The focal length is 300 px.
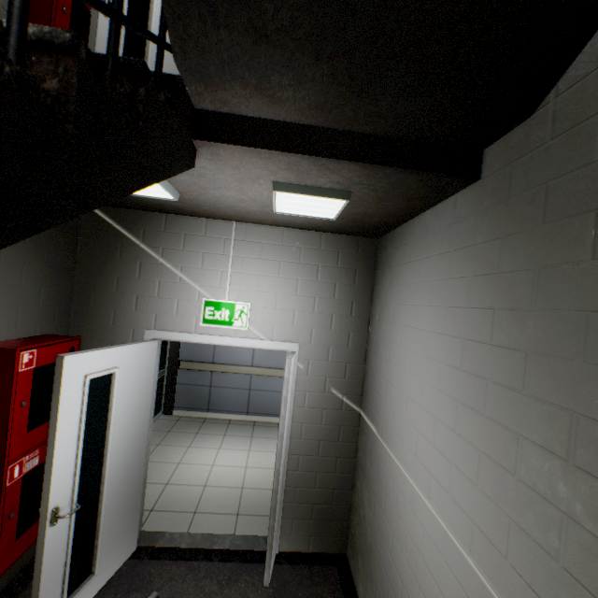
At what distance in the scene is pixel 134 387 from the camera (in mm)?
2697

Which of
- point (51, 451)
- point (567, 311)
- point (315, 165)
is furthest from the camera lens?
point (51, 451)

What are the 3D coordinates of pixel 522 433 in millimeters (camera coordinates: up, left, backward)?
(-525, -876, -1170)

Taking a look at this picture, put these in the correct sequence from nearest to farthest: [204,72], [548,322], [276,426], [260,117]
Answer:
[548,322], [204,72], [260,117], [276,426]

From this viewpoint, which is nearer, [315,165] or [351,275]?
[315,165]

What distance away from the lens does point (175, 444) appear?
5023 millimetres

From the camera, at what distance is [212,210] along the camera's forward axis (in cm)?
273

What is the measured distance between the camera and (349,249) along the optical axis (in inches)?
124

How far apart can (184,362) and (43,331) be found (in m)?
3.67

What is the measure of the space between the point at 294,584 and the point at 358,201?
3.42 m

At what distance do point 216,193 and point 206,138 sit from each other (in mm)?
793

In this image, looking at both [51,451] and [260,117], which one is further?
[51,451]

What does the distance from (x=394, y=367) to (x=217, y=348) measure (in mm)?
4589

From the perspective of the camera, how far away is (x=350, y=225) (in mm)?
2766

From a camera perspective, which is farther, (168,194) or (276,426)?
(276,426)

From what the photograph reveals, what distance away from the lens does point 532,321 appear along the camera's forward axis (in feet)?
3.87

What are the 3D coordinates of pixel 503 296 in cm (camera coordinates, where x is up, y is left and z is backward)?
(1, -92, -134)

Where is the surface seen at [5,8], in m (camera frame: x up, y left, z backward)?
(1.94, 1.96, -2.00)

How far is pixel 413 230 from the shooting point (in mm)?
2338

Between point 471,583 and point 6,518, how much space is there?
2.92 m

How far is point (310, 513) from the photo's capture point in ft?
10.3

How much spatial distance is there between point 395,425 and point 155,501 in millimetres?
3205

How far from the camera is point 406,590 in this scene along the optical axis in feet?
6.23
